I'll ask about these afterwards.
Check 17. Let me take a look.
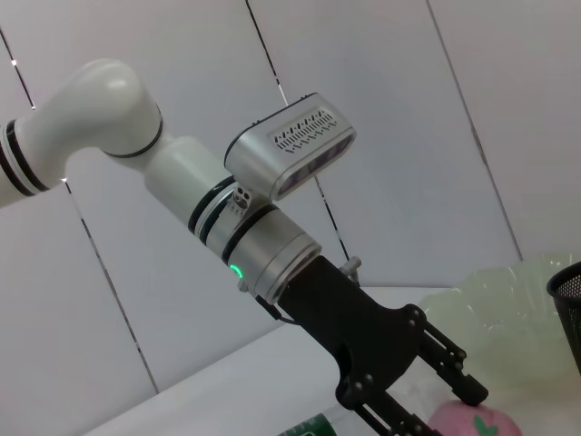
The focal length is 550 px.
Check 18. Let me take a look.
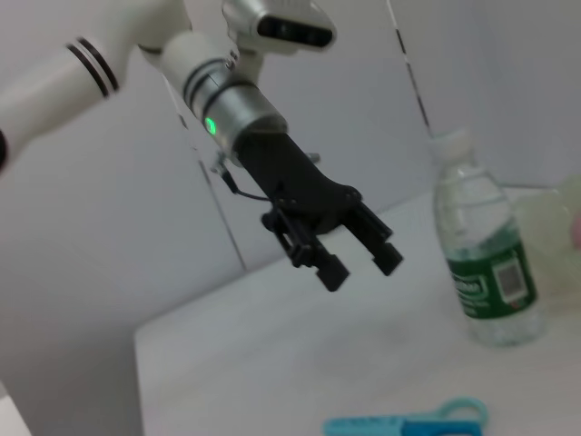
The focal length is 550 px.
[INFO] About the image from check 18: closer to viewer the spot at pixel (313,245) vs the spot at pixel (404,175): The spot at pixel (313,245).
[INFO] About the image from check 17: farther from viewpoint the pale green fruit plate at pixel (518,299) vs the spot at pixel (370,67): The spot at pixel (370,67).
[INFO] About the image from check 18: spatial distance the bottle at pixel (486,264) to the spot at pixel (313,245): 134 millimeters.
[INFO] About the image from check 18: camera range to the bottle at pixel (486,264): 423 millimeters.
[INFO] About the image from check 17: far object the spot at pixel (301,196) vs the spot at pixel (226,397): The spot at pixel (301,196).
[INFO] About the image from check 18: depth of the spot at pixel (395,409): 417 millimeters.
